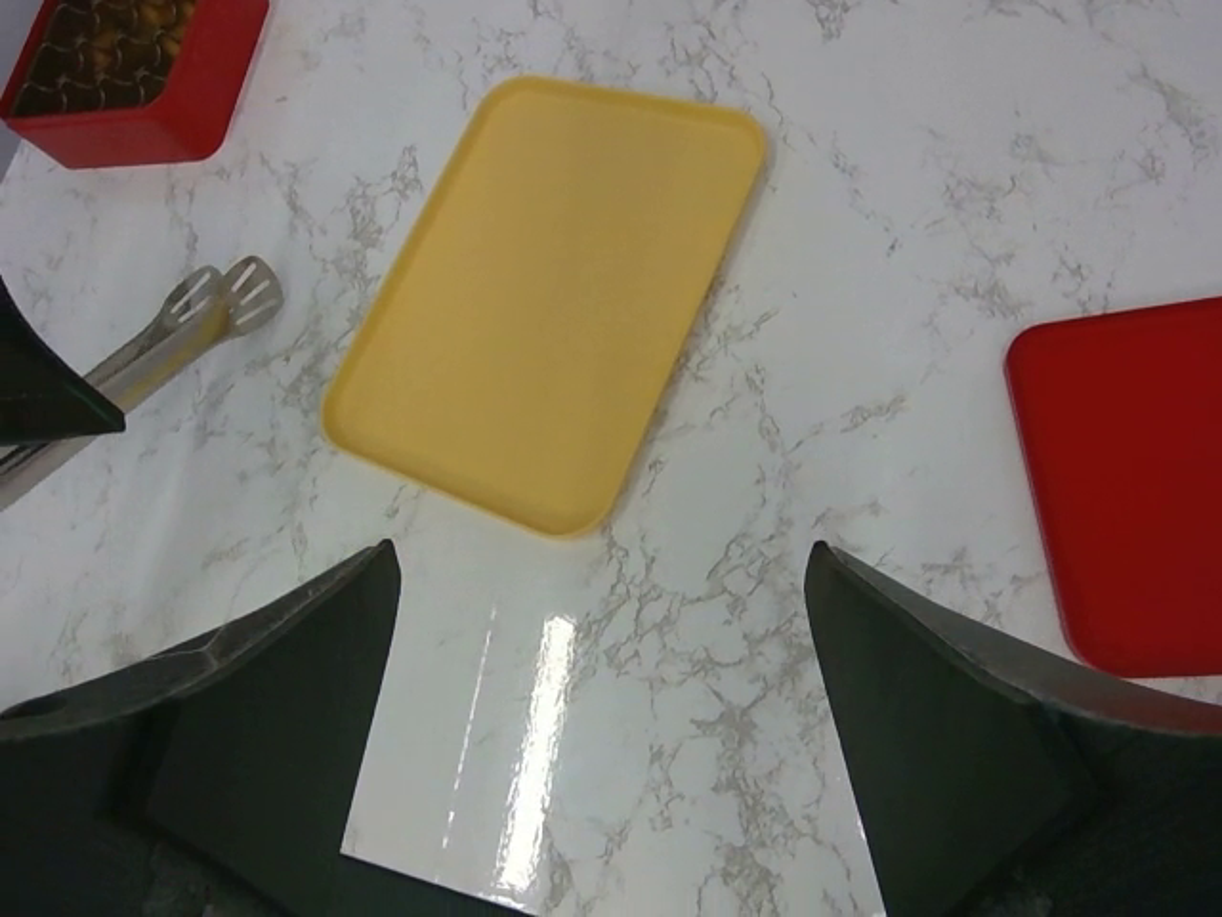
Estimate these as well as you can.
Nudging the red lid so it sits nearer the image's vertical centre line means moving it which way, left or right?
left
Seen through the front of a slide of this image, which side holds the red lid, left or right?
right
